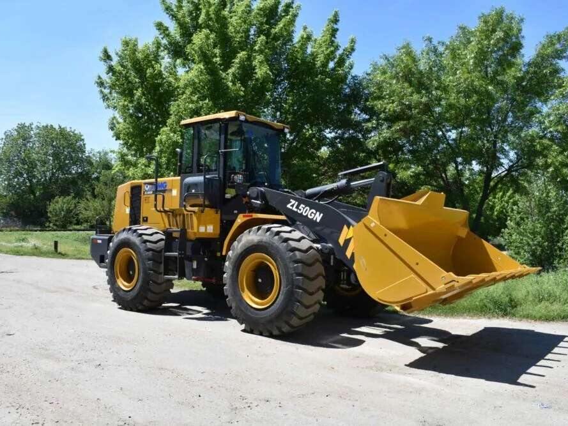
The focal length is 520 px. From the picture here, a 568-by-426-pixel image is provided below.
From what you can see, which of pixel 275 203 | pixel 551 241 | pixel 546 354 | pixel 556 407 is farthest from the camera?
pixel 551 241

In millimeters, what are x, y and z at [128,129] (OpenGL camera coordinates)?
(-5977, 3208, -19869)

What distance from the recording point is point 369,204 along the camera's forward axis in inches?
283

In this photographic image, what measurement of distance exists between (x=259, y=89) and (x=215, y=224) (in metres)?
9.49

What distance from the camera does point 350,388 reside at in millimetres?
4971

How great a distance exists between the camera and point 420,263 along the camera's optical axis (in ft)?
19.0

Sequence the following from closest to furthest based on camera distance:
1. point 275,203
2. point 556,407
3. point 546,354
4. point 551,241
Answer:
point 556,407, point 546,354, point 275,203, point 551,241

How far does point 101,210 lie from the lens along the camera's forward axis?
4010cm

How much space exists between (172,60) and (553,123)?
14.1m

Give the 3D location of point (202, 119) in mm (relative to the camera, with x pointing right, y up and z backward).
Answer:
(-1380, 1597, -8802)

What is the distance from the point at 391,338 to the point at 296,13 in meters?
15.7

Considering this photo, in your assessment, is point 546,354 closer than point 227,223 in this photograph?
Yes

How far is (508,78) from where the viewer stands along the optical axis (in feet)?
52.9

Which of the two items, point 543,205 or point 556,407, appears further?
point 543,205

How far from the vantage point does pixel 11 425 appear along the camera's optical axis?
12.7ft

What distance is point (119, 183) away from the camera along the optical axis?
38740 millimetres

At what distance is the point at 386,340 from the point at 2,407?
4760mm

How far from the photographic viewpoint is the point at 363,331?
778cm

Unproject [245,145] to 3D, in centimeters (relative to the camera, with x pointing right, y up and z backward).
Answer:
(-64, 113, -868)

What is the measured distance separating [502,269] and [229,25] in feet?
45.7

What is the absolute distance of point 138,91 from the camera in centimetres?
1939

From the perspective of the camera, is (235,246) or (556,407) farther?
(235,246)

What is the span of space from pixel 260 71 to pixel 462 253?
421 inches
